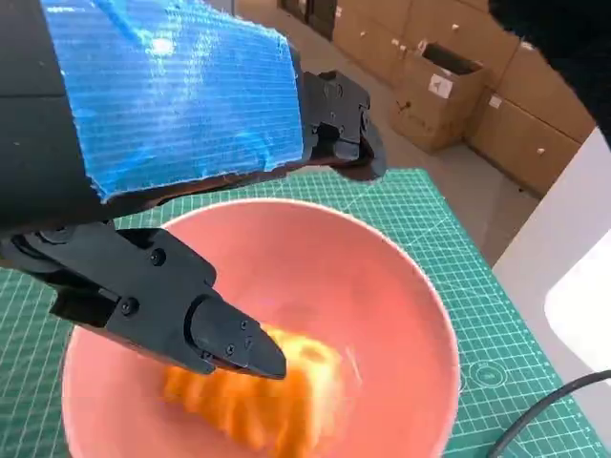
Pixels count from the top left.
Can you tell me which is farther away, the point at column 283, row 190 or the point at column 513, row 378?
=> the point at column 283, row 190
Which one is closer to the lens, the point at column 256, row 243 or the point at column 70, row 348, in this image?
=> the point at column 70, row 348
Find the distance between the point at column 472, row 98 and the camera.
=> approximately 1.683 meters
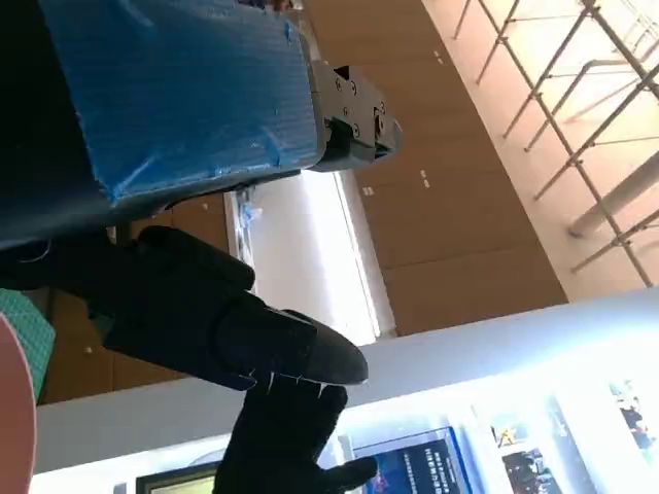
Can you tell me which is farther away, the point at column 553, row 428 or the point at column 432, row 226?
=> the point at column 432, row 226
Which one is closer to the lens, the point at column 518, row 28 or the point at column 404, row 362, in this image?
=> the point at column 404, row 362
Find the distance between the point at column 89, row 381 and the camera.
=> approximately 1.623 meters
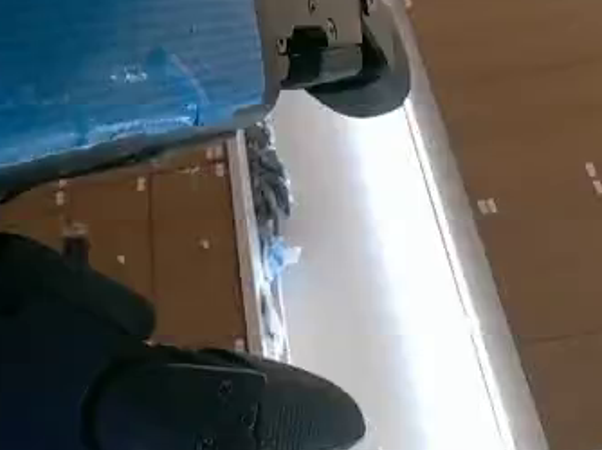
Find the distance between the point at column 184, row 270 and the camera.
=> approximately 2.092 meters
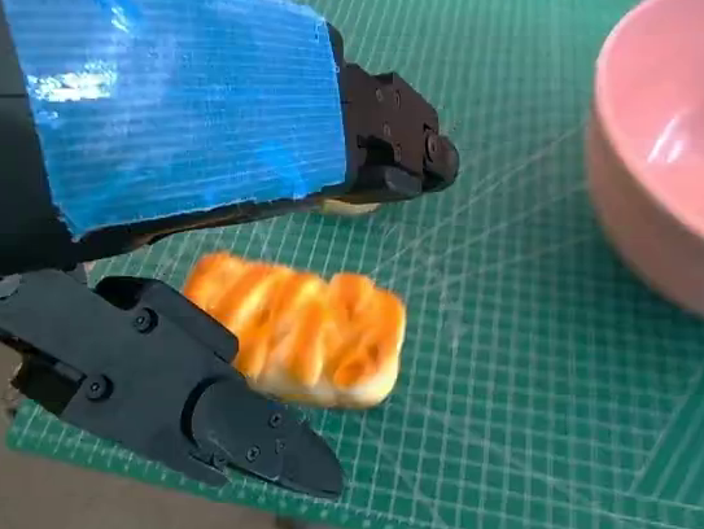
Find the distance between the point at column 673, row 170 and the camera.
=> approximately 0.296 meters
